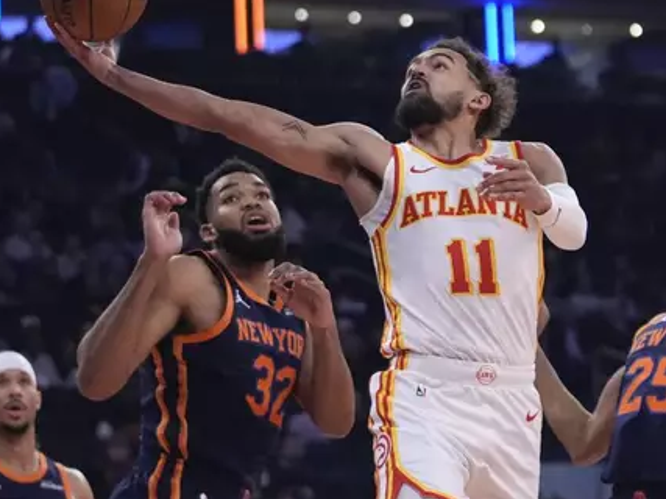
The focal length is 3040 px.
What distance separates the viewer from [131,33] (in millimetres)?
34982

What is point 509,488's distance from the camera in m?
9.20

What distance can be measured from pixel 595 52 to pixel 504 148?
30.1 meters

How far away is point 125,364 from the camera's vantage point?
9811 millimetres

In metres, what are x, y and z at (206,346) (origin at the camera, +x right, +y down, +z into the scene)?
(-0.42, 0.32, 10.06)

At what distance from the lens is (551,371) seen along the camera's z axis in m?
11.6

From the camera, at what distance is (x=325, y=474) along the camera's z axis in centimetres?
2297

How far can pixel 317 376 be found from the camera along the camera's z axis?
10.8m

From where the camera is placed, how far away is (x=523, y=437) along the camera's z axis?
9.35 meters

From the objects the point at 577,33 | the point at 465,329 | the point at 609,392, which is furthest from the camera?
the point at 577,33

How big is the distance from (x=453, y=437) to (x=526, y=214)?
3.07 ft

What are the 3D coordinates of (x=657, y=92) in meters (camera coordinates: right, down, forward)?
(3.69, -1.78, 34.53)

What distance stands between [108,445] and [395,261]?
12855 millimetres

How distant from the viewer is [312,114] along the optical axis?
3222 centimetres

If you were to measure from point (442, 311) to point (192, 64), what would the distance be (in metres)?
22.4

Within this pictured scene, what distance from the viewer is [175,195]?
9.26m

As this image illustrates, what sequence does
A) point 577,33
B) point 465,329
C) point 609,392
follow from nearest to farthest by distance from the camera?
point 465,329
point 609,392
point 577,33

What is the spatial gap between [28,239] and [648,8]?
36.7 feet

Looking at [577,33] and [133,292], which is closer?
[133,292]

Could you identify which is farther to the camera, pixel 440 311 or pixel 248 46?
pixel 248 46

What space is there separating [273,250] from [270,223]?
93mm

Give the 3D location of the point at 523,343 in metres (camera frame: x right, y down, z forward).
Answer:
(0.60, 0.30, 9.59)

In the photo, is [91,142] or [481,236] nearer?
[481,236]
